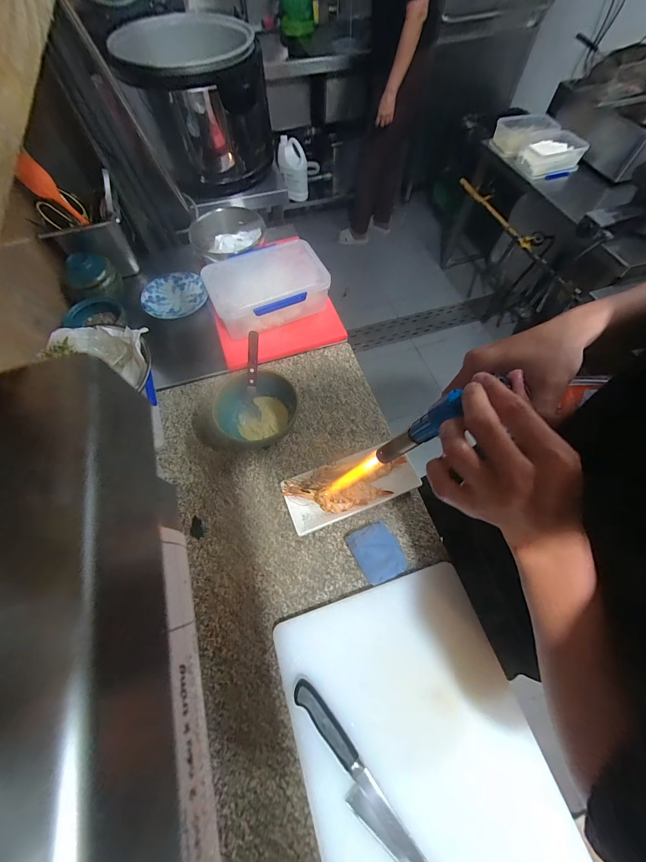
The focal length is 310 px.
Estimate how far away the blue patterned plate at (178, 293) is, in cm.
75.9
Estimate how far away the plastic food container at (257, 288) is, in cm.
70.2
